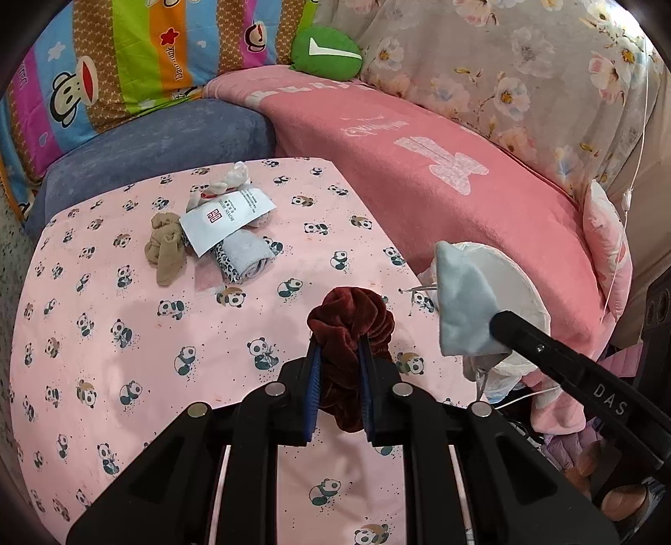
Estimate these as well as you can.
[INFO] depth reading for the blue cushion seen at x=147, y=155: 433 mm
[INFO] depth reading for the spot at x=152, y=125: 538 mm
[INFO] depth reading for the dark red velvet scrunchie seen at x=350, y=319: 110 mm
